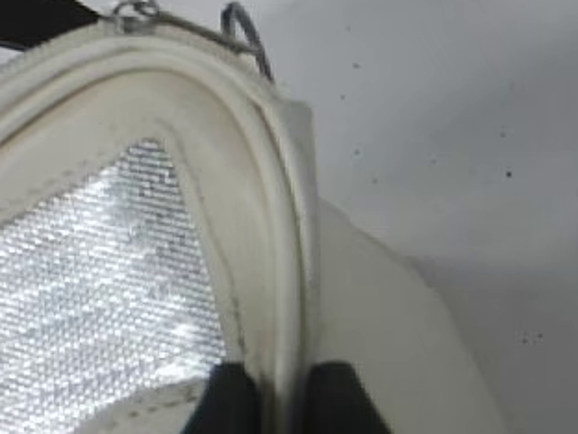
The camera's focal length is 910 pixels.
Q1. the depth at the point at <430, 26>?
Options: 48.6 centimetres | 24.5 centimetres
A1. 24.5 centimetres

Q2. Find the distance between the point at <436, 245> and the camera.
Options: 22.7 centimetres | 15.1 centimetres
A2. 22.7 centimetres

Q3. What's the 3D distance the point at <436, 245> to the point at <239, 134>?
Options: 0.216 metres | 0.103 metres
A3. 0.103 metres

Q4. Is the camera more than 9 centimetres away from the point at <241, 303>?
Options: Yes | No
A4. Yes

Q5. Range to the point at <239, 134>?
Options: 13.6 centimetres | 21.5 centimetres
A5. 13.6 centimetres

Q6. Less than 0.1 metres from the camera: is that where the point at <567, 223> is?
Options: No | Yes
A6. No

